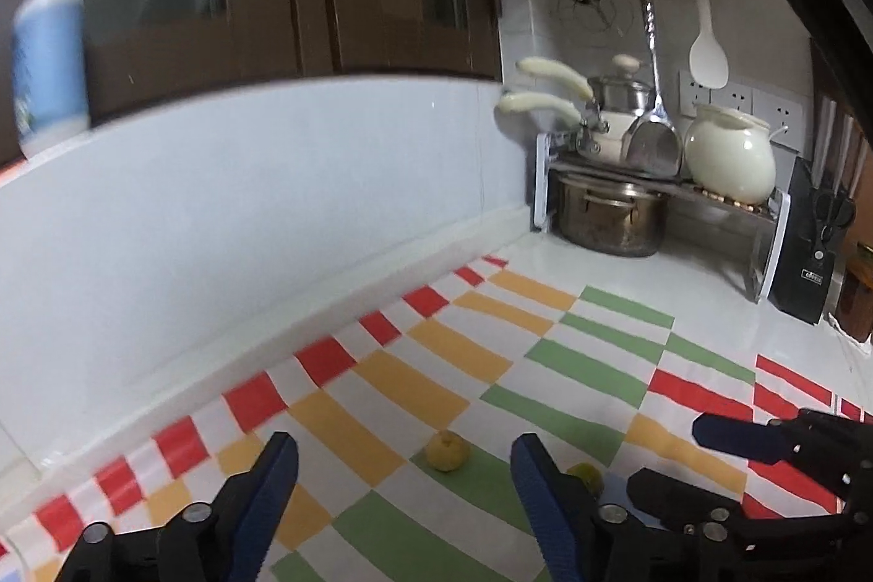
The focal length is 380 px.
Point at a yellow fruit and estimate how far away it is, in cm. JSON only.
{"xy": [447, 449], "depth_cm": 22.4}
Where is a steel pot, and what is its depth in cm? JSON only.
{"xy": [612, 217], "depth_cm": 47.1}
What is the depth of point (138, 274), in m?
0.219
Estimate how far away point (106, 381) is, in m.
0.222
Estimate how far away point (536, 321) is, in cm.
37.5
